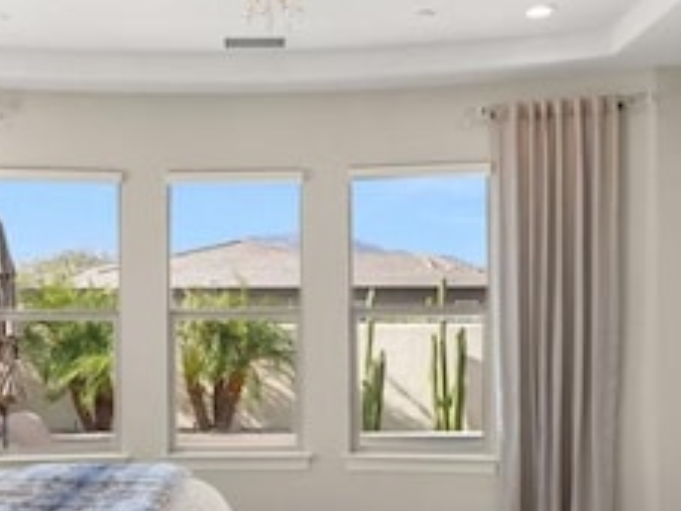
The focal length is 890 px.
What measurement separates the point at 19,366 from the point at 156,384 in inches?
32.5

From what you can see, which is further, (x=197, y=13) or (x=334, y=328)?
(x=334, y=328)

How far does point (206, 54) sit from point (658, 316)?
8.94 feet

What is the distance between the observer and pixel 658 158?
4876 millimetres

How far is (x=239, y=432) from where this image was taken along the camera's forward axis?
5105mm

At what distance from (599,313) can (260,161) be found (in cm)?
200

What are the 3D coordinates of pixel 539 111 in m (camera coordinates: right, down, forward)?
(1.03, -0.74, 4.97)

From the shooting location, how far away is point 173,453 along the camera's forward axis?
16.1 ft

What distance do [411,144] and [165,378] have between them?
1.92m

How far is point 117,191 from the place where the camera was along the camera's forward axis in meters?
5.05

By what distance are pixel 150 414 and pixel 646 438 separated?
267cm

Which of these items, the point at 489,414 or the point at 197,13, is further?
the point at 489,414

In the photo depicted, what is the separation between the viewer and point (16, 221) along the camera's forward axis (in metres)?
5.03

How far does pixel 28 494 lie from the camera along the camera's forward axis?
2356 mm

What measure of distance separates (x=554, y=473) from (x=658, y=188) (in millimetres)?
1566

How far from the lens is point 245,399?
5.14 metres

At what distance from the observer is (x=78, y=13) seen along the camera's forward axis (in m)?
4.21

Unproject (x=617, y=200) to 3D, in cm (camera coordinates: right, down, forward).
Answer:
(141, -26, 486)

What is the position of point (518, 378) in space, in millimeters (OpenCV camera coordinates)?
(929, 669, 4807)

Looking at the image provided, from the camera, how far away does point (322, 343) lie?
5.05 m
